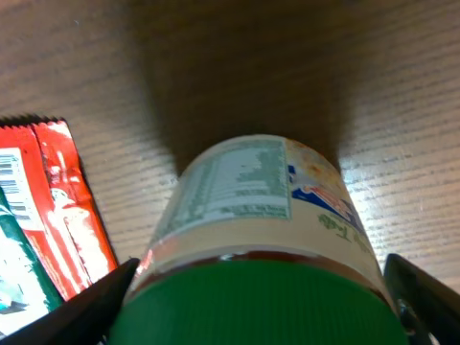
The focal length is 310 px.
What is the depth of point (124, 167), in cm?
11.9
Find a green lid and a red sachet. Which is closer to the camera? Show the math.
Green lid: at (229, 302), depth ≈ 5.6 cm
Red sachet: at (74, 201), depth ≈ 12.2 cm
Depths: 5.6 < 12.2
Closer to the camera: green lid
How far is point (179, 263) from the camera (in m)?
0.066
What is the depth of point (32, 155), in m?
0.112
